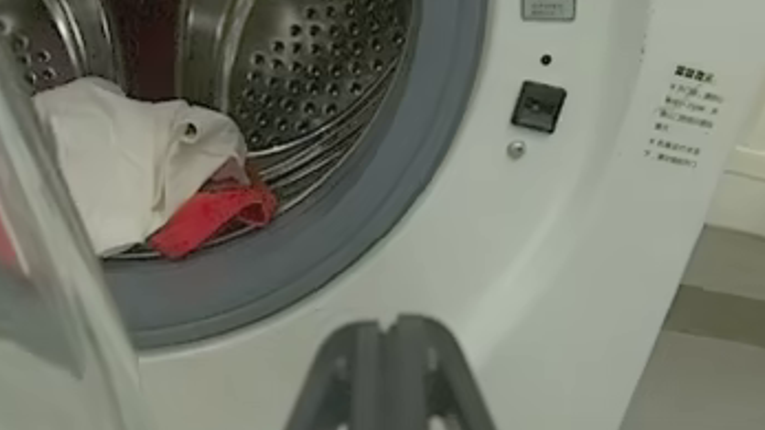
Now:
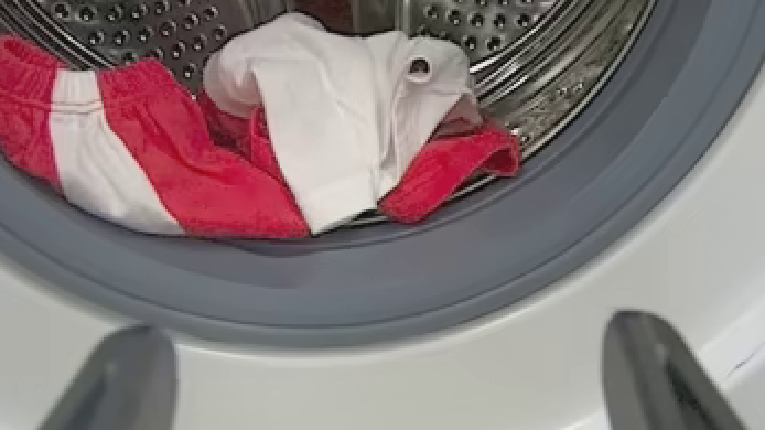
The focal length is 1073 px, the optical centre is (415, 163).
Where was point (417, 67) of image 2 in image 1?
[189, 130]
